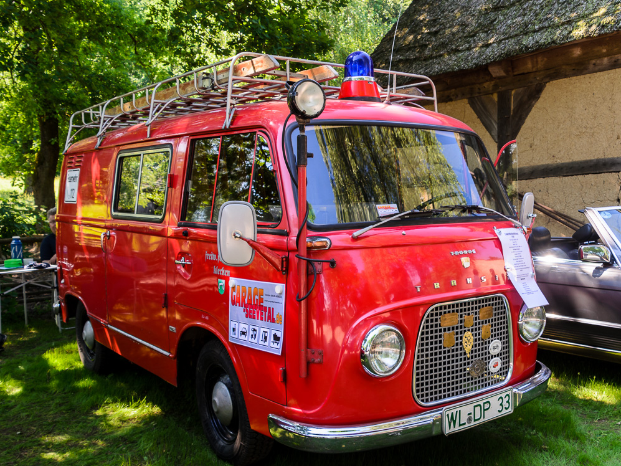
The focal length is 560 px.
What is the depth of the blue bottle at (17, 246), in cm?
834.4
